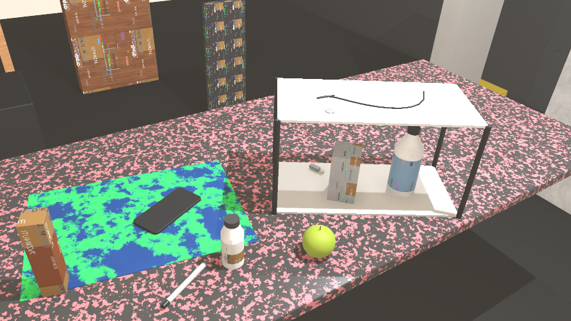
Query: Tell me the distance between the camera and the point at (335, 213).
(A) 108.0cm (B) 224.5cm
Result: (A) 108.0cm
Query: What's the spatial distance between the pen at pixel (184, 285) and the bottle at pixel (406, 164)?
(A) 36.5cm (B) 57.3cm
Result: (B) 57.3cm
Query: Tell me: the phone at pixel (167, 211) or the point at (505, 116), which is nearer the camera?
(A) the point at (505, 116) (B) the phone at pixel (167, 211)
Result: (B) the phone at pixel (167, 211)
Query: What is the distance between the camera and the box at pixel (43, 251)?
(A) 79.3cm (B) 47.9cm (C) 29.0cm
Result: (A) 79.3cm
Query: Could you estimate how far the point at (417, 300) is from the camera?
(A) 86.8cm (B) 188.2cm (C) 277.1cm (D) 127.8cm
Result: (B) 188.2cm
